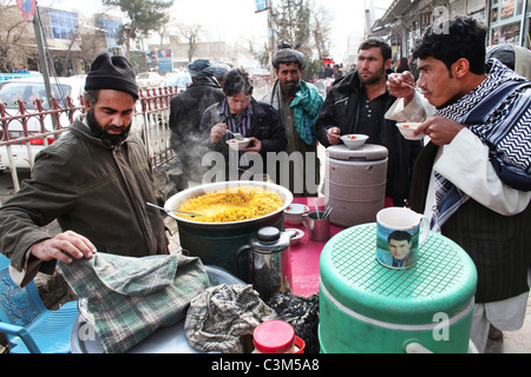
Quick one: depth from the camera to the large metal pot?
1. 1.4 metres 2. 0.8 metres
1

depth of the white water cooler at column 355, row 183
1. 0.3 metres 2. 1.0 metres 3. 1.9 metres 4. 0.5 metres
3

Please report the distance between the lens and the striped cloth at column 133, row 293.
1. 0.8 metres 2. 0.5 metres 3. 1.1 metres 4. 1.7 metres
3

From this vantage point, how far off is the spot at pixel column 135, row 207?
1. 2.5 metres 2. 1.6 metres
2

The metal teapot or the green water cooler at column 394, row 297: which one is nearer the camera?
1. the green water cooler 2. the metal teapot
1

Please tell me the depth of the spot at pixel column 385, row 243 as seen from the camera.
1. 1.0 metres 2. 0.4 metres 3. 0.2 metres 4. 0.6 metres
1

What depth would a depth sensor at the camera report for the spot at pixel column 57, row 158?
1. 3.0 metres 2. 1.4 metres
2

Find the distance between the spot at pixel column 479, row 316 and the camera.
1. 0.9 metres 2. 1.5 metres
2

